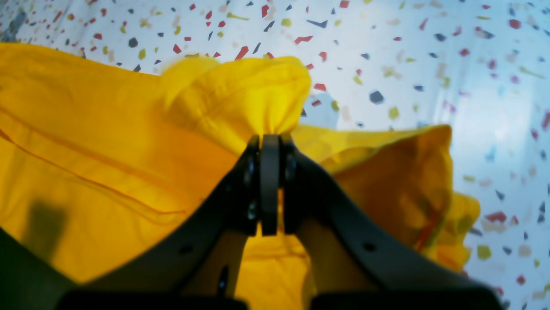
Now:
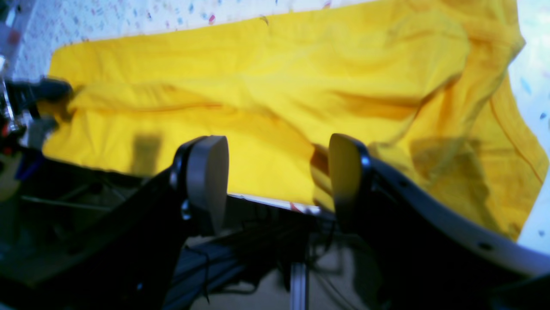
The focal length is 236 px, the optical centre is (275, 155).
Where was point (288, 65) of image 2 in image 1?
hidden
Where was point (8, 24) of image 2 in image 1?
out of view
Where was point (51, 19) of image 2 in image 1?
out of view
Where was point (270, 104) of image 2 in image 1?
hidden
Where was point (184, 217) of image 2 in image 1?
on the gripper
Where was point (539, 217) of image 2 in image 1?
out of view
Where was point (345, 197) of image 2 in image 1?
on the gripper
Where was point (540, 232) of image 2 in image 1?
out of view
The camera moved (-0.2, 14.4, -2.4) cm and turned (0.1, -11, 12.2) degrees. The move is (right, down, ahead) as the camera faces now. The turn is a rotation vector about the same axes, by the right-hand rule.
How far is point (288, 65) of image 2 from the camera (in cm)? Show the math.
In image 1: hidden, so can't triangulate
Estimated depth ≈ 25.2 cm
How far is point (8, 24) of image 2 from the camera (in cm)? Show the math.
In image 1: out of view, so can't triangulate
Estimated depth ≈ 53.5 cm
